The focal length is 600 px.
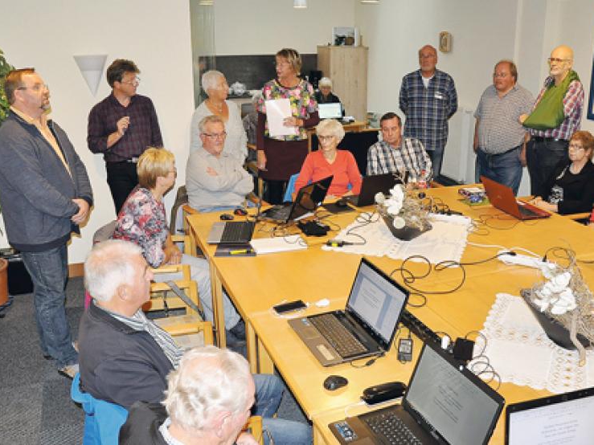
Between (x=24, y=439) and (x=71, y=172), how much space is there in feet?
5.22

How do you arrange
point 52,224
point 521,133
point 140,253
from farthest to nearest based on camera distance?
point 521,133 → point 52,224 → point 140,253

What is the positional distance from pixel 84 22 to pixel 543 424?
4.49 m

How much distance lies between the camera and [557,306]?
2.34 m

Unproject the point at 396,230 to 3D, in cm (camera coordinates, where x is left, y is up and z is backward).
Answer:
(-61, -5, -366)

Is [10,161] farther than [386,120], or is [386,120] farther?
[386,120]

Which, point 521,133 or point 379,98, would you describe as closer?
point 521,133

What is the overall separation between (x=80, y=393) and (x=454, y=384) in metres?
1.35

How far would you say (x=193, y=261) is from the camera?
13.5 feet

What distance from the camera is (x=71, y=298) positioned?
16.2ft

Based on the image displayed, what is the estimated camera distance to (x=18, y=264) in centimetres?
492

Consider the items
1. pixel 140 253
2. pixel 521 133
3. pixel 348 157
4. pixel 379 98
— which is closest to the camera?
pixel 140 253

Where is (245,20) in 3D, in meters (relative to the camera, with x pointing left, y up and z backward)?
(0.85, 3.35, -10.07)

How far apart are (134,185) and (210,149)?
938 millimetres

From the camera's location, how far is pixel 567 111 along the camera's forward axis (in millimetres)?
5240

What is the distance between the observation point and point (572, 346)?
2476 mm

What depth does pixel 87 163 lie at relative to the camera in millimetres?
5198

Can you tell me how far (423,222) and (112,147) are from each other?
2632mm

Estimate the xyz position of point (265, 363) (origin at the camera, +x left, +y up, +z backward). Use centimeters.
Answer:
(15, -70, -299)

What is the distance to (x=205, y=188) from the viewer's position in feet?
15.1

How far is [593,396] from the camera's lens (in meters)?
1.79

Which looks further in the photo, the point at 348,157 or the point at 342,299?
the point at 348,157

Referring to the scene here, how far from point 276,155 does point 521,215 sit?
2.31 m
